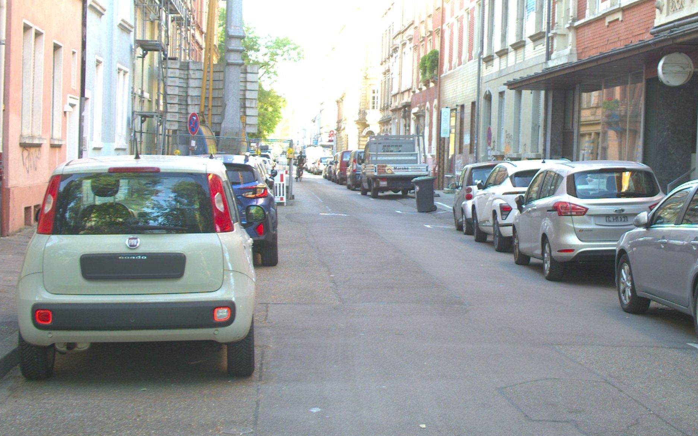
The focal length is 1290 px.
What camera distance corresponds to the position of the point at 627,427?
7.60 metres

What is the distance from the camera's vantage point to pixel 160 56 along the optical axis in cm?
4324

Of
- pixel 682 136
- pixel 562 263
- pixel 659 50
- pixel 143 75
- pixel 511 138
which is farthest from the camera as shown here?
pixel 511 138

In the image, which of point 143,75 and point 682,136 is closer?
point 682,136

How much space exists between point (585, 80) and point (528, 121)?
416 inches

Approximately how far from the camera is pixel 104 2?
97.2ft

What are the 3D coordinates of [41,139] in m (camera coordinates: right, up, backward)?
(-5.22, 1.32, -21.81)

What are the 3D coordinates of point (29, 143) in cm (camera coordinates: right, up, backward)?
(-528, 124, -2127)

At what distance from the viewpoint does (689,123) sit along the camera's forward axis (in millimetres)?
25110

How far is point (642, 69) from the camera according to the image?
26.3 metres

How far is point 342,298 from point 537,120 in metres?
25.9

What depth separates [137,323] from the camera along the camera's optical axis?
837 cm

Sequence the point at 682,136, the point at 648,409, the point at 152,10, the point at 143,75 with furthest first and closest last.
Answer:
the point at 152,10
the point at 143,75
the point at 682,136
the point at 648,409

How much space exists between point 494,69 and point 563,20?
1191cm

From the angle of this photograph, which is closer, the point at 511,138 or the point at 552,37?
the point at 552,37

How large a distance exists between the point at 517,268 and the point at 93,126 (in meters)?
13.2

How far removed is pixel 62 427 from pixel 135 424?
0.42m

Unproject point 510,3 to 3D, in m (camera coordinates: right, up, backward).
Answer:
(5.65, 7.45, -44.86)

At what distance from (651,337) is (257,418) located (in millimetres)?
5230

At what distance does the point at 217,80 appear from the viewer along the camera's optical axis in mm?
42004

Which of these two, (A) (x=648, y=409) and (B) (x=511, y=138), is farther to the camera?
(B) (x=511, y=138)

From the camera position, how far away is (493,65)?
4778cm

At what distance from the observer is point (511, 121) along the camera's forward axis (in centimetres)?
4402
